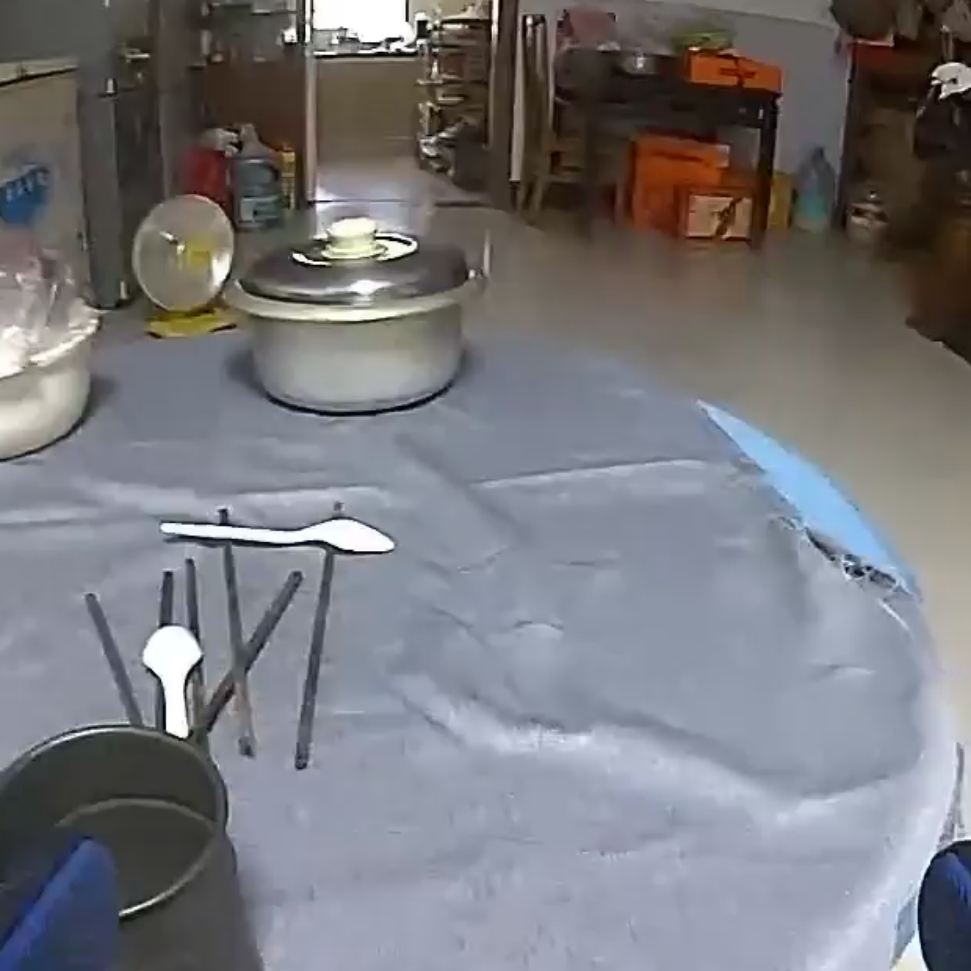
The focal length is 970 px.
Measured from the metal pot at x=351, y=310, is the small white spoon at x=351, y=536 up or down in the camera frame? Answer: down
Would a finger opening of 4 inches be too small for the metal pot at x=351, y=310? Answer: yes
